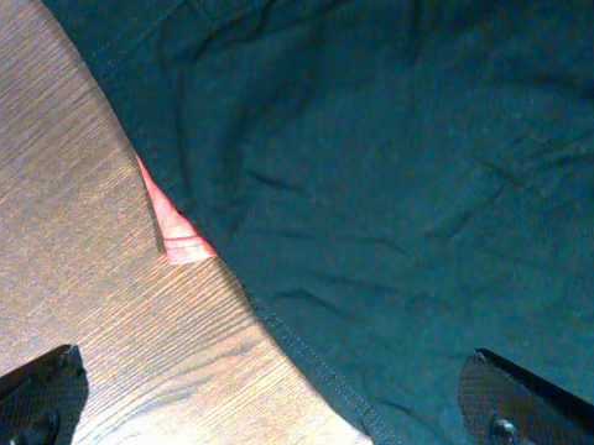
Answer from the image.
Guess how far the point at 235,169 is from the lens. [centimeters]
22.9 centimeters
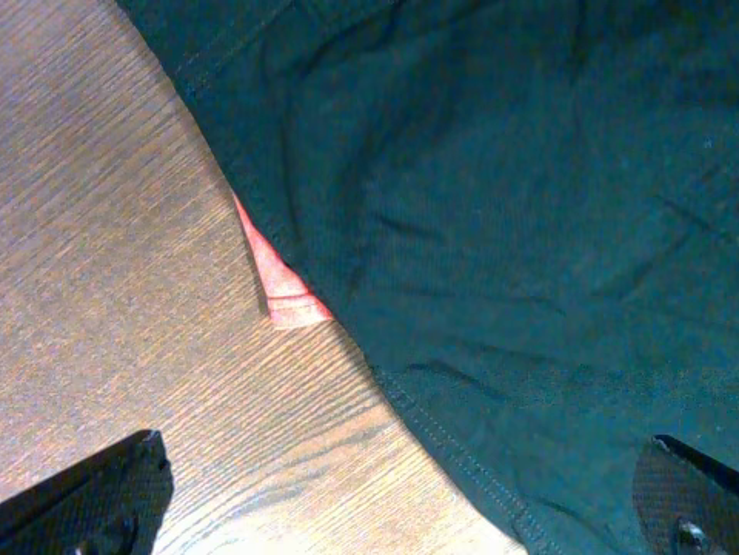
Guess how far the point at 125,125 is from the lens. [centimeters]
24.9 centimeters
